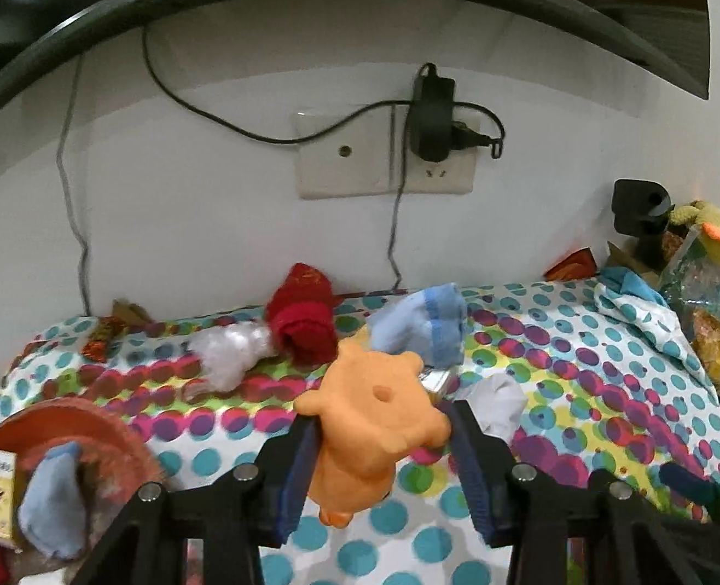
Input: Is it the case that the red basket @ (116, 432) is closer to the camera than the black charger @ (432, 113)?
Output: yes
Input: Is it the case that pixel (350, 231) is closer to the camera than the white wall socket @ (384, 153)?
Output: no
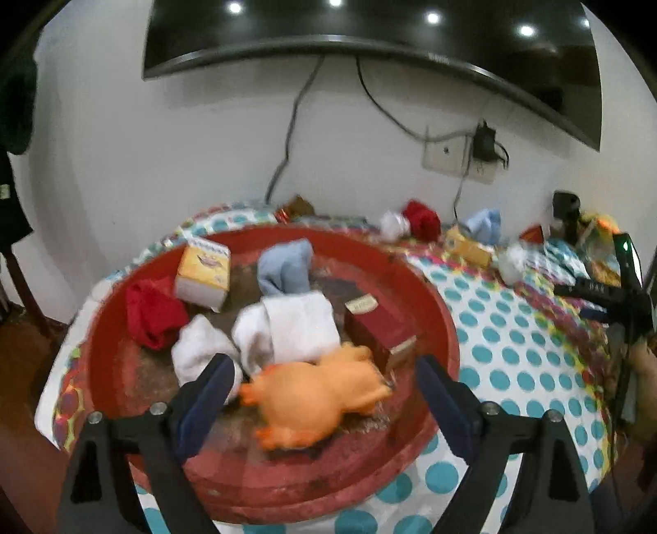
Input: Is it the case that the red basin @ (435, 304) is closer to the camera than the yellow box @ (468, 247)?
Output: yes
Input: Is it the case that pixel (234, 410) is closer to the camera than the blue sock @ (487, 224)?
Output: yes
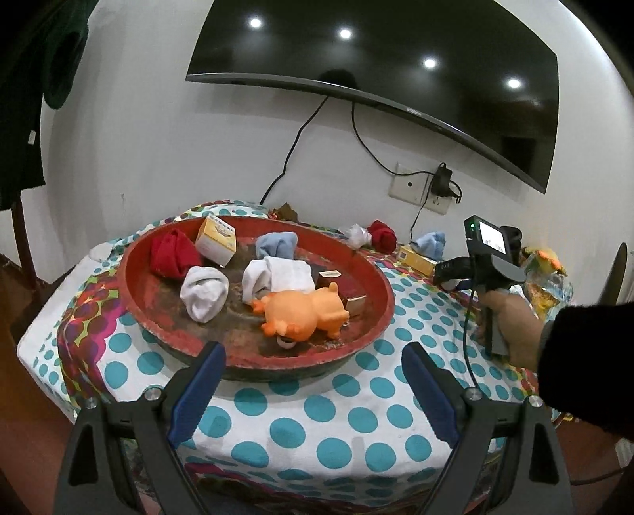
Input: Is it the case that the yellow box @ (217, 239) is closer to the camera than pixel (341, 351)?
Output: no
Input: Is it the case that the blue sock @ (275, 244) is closer to the camera than the red sock @ (172, 253)?
Output: no
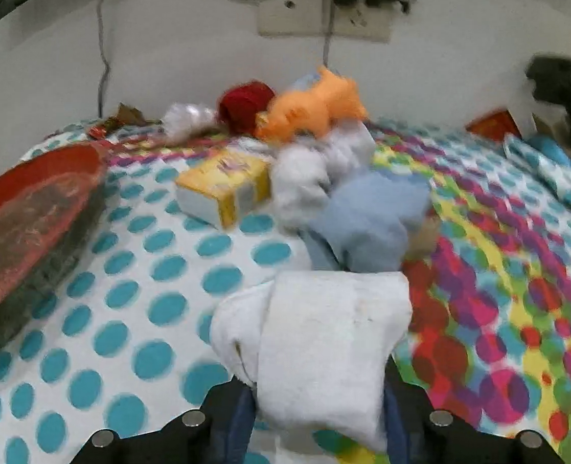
Input: Is it the case that the orange plush toy @ (313, 105) is closer to the camera than the light blue cloth @ (369, 222)?
Output: no
Input: Is it the case that the yellow box @ (226, 181) is closer to the camera than the folded white cloth @ (328, 335)?
Output: no
